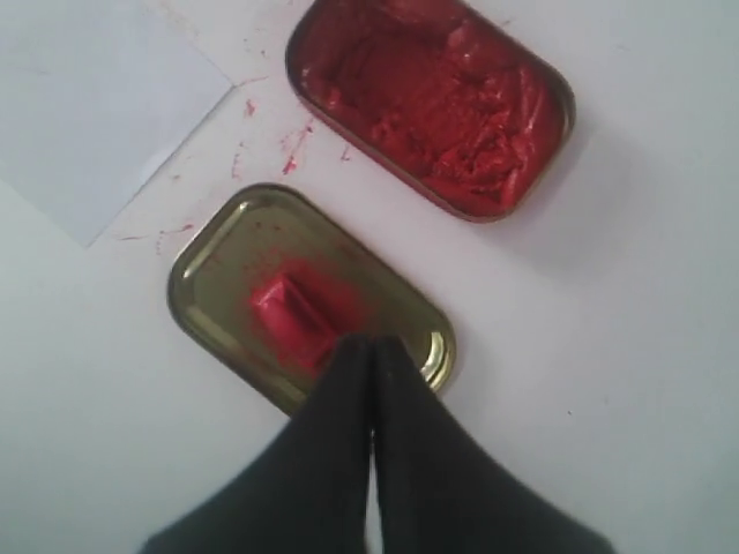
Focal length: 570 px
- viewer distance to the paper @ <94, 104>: 27 cm
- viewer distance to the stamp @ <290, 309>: 25 cm
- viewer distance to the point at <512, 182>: 27 cm
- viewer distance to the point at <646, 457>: 29 cm
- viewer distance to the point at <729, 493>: 29 cm
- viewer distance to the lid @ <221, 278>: 27 cm
